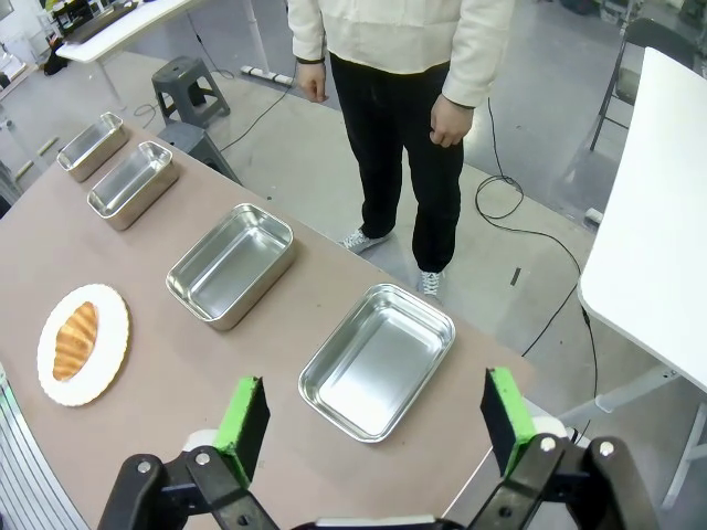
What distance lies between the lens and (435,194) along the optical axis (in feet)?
3.727

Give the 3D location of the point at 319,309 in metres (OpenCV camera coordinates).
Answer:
(-0.049, 0.052, 0.565)

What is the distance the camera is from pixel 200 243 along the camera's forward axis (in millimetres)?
579

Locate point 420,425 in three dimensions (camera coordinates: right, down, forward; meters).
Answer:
(0.083, 0.191, 0.470)

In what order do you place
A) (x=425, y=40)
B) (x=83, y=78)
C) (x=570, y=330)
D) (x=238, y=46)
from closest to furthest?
(x=425, y=40)
(x=570, y=330)
(x=238, y=46)
(x=83, y=78)

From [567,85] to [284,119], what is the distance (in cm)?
188.0

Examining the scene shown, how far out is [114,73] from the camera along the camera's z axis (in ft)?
9.694

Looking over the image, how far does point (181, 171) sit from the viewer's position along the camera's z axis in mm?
746

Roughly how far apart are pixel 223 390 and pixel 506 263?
136.8 cm

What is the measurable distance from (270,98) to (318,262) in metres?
2.137

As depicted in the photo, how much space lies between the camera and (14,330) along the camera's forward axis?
59.5cm

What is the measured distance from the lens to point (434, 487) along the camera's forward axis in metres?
0.428

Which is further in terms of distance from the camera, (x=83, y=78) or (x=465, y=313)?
(x=83, y=78)

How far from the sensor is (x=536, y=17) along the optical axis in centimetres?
276.4

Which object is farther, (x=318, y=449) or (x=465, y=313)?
(x=465, y=313)

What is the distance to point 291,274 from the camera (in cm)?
59.9

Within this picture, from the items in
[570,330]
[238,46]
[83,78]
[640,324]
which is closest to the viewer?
[640,324]

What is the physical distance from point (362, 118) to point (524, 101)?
5.307 ft

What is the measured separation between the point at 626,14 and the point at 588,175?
2.785 m

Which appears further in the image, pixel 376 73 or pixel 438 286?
pixel 438 286

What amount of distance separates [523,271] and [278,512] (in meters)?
1.424

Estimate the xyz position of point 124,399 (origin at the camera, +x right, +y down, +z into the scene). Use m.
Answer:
(-0.350, 0.192, 0.516)

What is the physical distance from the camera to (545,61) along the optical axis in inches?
93.04
